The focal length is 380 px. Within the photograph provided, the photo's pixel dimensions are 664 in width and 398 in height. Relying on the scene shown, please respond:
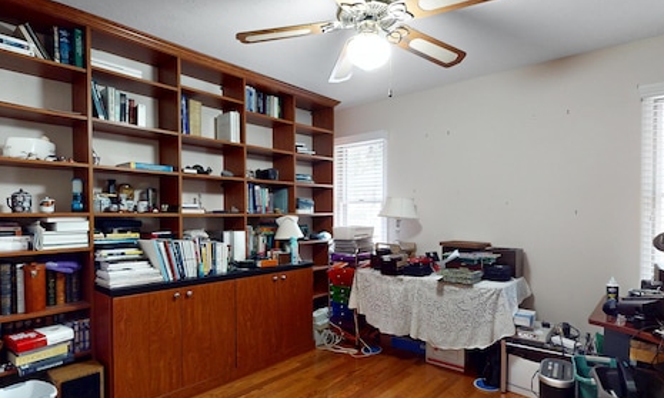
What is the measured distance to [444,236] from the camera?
379cm

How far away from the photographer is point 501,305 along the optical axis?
9.11 feet

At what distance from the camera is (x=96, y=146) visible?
8.10 ft

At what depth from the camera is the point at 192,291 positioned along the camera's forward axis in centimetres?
246

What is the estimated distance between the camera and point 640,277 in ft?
9.71

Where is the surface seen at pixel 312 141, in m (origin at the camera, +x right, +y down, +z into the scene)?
(-0.25, -0.62, 4.23)

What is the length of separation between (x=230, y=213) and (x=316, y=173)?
4.52ft

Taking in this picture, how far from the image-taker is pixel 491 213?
3.56 metres

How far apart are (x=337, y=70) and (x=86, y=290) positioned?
2074 mm

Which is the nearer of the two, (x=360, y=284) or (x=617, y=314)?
(x=617, y=314)

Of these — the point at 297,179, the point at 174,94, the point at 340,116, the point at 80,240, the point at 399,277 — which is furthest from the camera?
the point at 340,116

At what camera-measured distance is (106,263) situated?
2.17 meters

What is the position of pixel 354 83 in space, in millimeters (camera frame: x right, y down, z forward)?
(181, -1051, 3617)

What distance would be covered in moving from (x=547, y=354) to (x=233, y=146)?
2718 mm

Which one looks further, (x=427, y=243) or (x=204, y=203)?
(x=427, y=243)

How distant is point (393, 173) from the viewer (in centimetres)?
414

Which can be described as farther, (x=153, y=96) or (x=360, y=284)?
(x=360, y=284)

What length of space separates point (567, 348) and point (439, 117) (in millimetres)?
2190

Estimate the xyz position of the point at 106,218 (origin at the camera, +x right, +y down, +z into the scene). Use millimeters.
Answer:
(-1551, 137, 2436)

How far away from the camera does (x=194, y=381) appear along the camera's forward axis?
2447 millimetres

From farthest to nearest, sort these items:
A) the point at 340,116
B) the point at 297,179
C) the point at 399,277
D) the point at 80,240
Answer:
the point at 340,116, the point at 297,179, the point at 399,277, the point at 80,240

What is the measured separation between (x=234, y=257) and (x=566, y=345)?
2395 mm

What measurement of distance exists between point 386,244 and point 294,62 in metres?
1.99
